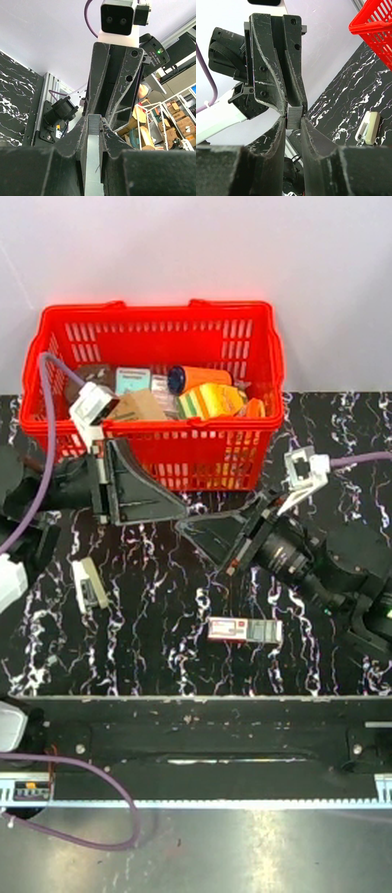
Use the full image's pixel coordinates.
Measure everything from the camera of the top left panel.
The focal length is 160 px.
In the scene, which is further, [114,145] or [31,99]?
[31,99]

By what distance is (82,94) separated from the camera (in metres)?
0.590

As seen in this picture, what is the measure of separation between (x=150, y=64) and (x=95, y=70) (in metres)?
0.125

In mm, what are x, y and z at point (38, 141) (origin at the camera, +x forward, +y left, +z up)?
(558, 210, -153)

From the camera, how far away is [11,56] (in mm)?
702

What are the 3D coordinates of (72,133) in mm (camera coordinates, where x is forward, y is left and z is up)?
(99, 16, -22)

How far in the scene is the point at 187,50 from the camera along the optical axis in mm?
885

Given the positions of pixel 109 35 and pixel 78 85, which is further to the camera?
pixel 78 85

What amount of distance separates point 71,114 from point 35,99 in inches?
7.85

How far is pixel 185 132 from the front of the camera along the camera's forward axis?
3.143 m

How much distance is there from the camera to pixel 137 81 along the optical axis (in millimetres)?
221

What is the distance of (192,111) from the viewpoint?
3227mm

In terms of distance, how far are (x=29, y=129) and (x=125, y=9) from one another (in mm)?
513

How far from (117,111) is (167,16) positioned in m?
0.738

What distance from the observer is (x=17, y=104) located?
58.0cm

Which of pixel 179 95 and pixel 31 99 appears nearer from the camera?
pixel 31 99

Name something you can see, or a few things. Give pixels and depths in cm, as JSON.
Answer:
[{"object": "ribbed staple strip", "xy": [94, 124], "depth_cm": 14.9}]

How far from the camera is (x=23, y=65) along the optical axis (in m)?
0.749
